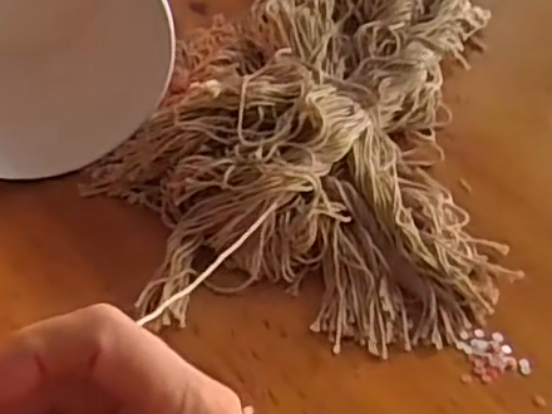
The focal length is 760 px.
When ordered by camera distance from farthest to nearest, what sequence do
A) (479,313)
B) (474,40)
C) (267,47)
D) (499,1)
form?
(499,1), (474,40), (267,47), (479,313)

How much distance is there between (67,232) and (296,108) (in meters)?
0.161

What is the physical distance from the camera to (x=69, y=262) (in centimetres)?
45.3

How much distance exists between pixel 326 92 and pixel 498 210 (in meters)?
0.134

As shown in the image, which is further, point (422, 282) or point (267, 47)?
point (267, 47)

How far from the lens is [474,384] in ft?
1.337

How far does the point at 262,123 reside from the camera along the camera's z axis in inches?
18.61

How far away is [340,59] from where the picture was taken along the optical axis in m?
0.514

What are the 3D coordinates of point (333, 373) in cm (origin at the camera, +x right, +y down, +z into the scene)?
(3.1, 9.0, 40.7)

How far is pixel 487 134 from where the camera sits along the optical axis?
2.024ft

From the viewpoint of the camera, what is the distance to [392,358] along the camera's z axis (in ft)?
1.362

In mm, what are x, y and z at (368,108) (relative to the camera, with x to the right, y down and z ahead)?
(60, -64, 498)

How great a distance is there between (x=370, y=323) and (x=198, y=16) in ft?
0.980

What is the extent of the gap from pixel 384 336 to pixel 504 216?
12.8 cm

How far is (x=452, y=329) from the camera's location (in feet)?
1.403

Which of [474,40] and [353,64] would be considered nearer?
[353,64]

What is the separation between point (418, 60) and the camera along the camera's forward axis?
0.505 m

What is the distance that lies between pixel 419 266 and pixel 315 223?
6.5 centimetres

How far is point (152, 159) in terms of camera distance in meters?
0.467

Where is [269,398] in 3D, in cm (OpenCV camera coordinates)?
(-0.4, 10.1, 39.7)

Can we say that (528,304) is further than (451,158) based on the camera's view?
No

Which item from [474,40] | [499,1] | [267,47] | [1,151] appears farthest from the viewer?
[499,1]

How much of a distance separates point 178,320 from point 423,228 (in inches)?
6.17
